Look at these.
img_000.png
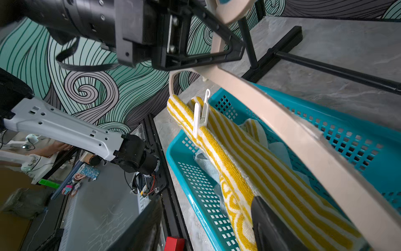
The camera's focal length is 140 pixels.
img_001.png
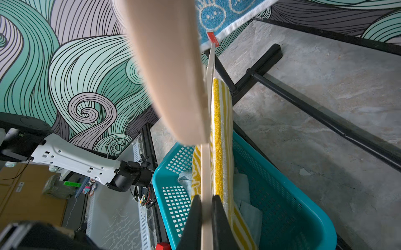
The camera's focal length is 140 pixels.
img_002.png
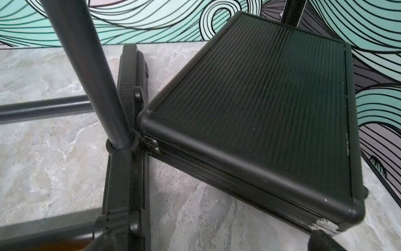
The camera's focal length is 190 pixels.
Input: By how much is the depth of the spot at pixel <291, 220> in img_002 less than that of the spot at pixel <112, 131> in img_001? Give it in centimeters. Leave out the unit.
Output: 53.5
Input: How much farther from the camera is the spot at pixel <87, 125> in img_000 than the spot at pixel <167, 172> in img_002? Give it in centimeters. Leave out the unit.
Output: 11.1
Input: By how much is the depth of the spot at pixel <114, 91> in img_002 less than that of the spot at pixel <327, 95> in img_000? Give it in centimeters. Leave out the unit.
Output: 16.9
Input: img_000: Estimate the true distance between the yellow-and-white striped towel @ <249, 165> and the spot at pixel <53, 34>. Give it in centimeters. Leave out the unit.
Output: 27.7
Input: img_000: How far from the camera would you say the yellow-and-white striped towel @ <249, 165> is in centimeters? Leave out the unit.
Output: 21.7
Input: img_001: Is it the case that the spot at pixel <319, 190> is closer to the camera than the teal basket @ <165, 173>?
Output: yep
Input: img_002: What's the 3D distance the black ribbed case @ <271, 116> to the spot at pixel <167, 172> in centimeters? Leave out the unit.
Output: 13.7
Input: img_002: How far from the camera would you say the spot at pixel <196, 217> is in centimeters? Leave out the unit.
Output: 20.2
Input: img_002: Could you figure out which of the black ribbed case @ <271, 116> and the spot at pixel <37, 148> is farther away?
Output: spot at pixel <37, 148>
